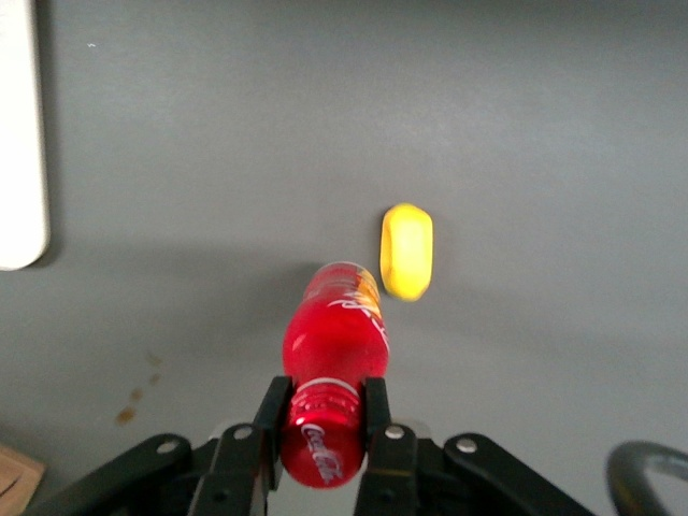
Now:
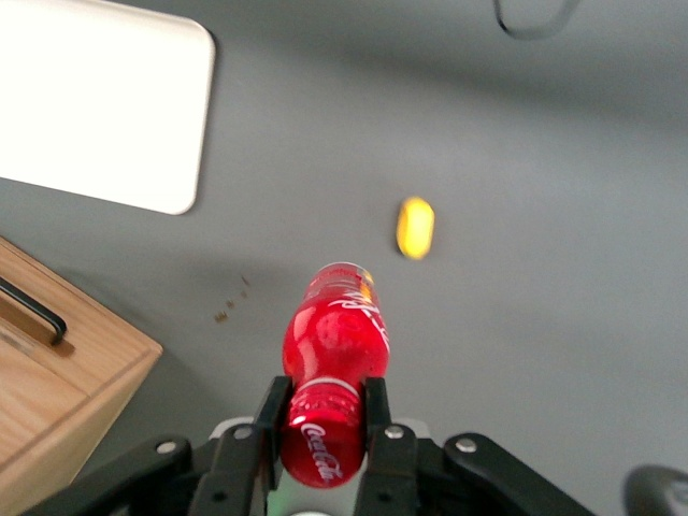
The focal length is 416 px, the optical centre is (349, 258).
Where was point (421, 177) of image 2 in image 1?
[408, 167]
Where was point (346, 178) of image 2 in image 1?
[285, 183]
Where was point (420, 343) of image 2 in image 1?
[434, 423]
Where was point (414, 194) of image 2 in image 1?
[399, 194]
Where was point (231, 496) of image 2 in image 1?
on the gripper
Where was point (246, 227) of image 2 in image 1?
[139, 277]
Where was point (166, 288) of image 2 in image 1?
[33, 381]
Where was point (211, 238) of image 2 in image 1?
[88, 299]
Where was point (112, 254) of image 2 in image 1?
out of view
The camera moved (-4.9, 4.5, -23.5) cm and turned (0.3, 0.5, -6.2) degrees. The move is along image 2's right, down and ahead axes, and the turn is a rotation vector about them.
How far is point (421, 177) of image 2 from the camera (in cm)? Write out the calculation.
Match in image 1: (408, 167)
Lens distortion: small
Corrected for the turn = (408, 167) rotated by (-0.3, -0.5, 6.2) degrees = (414, 176)
Disparity in x = 414 - 421 = -7 px, too small to triangulate
Estimated depth ~ 60.3 cm
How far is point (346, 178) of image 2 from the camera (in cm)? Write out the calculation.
Match in image 1: (285, 183)
Lens distortion: small
Corrected for the turn = (285, 183) rotated by (-0.3, -0.5, 6.2) degrees = (290, 178)
Disparity in x = 290 - 346 = -56 px
Pixels from centre = 290 - 349 = -59 px
Depth = (focal length * move right - pixels from centre * move ahead) / disparity = (416 * (-4.9) - (-59) * (-23.5)) / (-56) = (-2038.4 - 1386.5) / (-56) = -3424.9 / (-56) = 61.2 cm
